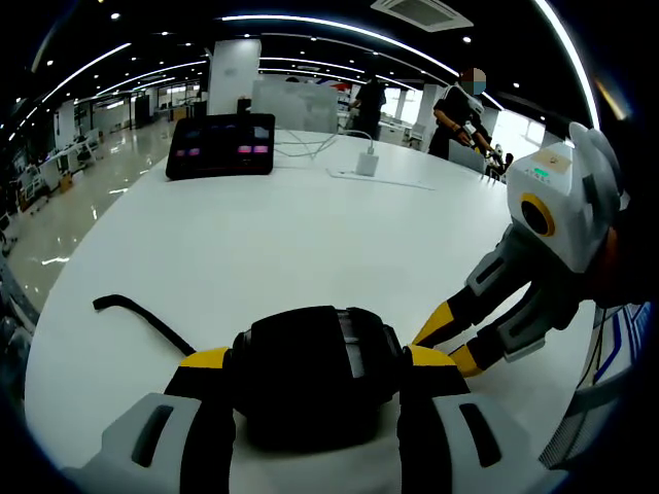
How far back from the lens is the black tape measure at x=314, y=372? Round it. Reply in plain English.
The z-distance from the camera to the black tape measure at x=314, y=372 is 3 inches.
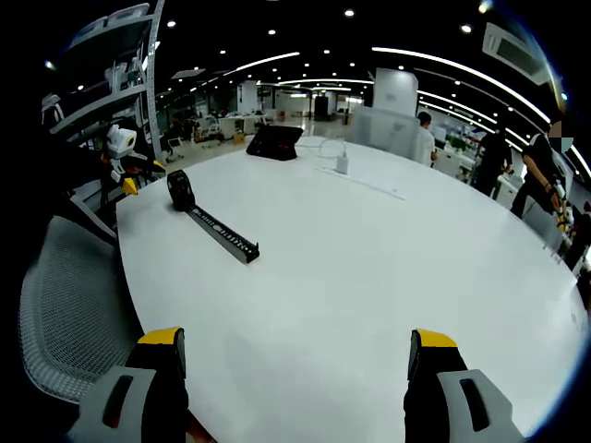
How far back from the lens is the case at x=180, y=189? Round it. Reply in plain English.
The z-distance from the camera to the case at x=180, y=189 is 15 inches.
